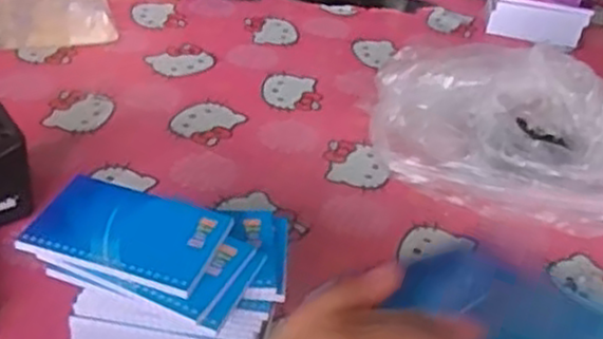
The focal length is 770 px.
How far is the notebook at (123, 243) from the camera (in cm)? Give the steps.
Opposite edges: (41, 211), (211, 259)
True span ≈ 12.4 cm
Span in pixels = sqrt((211 - 41)^2 + (259 - 211)^2) = 177 px
Depth = focal length * true span / span in pixels = 770 * 12.4 / 177 = 53.9 cm
